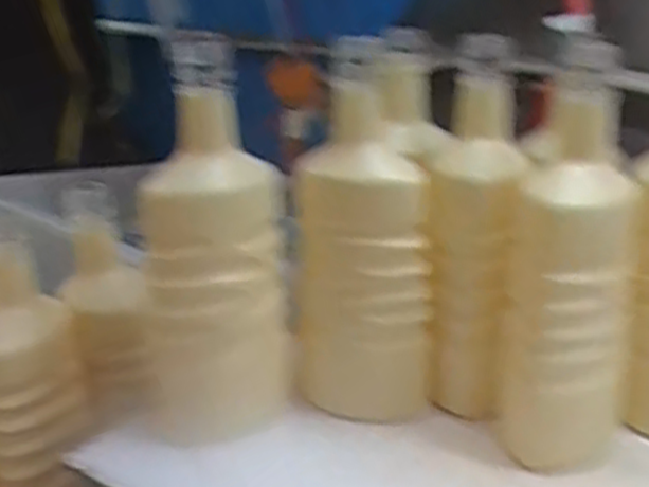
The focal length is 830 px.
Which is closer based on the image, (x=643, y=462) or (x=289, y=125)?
(x=643, y=462)

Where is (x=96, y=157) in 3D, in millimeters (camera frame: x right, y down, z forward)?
(-246, -93, 910)

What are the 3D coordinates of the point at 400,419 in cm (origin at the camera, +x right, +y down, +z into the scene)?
(5.4, 12.5, 58.4)

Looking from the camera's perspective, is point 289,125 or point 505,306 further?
point 289,125

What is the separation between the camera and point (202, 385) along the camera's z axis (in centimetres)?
57.5

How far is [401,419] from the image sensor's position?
0.584m

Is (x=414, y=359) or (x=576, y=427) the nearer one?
(x=576, y=427)

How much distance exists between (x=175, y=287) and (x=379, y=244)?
0.131 m

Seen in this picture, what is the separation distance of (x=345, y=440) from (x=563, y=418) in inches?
5.54

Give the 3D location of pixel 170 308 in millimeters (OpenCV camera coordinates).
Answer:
(-97, 41, 528)

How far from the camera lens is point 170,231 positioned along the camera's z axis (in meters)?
0.499

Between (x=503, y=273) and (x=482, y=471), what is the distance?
12.5 centimetres

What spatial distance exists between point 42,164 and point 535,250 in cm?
60.7

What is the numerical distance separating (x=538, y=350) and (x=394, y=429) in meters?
0.126

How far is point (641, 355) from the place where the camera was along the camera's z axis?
509 millimetres

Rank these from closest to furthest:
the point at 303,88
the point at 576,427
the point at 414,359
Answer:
the point at 576,427 → the point at 414,359 → the point at 303,88

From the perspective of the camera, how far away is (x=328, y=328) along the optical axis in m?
0.562

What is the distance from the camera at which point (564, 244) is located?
0.476 metres

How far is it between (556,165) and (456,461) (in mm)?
196

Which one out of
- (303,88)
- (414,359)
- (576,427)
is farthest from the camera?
(303,88)

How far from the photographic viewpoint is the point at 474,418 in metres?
0.581

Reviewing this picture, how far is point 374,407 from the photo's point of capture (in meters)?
0.581

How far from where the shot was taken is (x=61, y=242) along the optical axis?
0.728 m
